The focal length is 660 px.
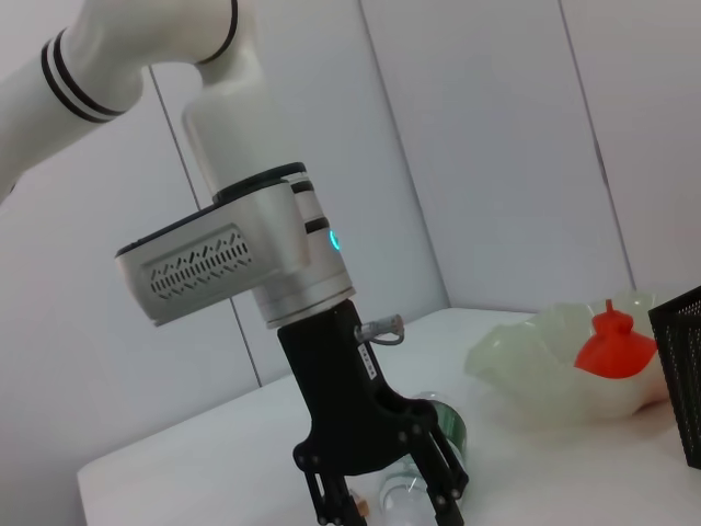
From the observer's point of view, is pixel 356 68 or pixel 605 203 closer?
pixel 605 203

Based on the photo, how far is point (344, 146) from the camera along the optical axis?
103.4 centimetres

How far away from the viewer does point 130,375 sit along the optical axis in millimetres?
904

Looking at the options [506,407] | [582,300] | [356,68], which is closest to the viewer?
[506,407]

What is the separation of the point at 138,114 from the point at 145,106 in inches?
0.55

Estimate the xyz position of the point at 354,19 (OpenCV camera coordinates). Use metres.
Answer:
(-0.006, -0.381, 1.038)

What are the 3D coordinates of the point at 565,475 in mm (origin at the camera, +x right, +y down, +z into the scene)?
(148, 151, 477)

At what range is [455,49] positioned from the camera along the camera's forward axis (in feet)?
2.87

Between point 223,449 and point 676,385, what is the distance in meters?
0.50

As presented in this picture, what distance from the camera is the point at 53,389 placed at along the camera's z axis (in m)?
0.86

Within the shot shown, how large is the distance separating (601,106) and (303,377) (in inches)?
19.07

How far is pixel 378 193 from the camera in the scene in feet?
3.48

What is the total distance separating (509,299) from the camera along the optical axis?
37.54 inches

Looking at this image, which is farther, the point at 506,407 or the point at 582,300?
the point at 582,300

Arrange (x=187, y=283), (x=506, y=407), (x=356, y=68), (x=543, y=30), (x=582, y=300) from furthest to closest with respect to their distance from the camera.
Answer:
(x=356, y=68) → (x=582, y=300) → (x=543, y=30) → (x=506, y=407) → (x=187, y=283)

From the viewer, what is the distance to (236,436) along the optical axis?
0.78 meters

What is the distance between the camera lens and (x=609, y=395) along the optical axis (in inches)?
19.81

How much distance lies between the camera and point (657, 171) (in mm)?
663

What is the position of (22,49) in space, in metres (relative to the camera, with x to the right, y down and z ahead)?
(-0.426, -0.272, 0.850)

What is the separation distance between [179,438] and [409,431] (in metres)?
0.55

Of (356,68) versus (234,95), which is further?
(356,68)

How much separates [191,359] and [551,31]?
0.63 m

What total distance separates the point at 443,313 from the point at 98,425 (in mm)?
531
